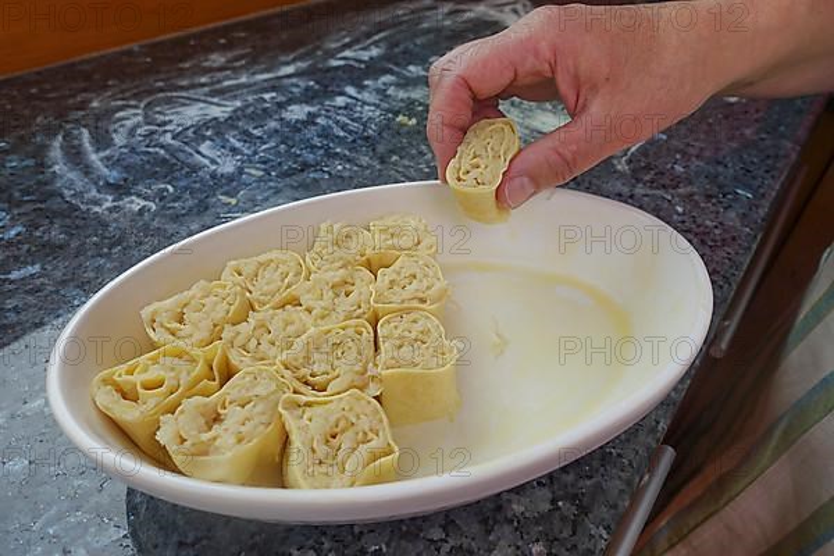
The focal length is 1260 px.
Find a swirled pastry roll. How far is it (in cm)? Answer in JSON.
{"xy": [231, 431], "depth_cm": 52.8}
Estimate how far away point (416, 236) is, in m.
0.65
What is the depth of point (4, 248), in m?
0.72
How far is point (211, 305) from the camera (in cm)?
59.9
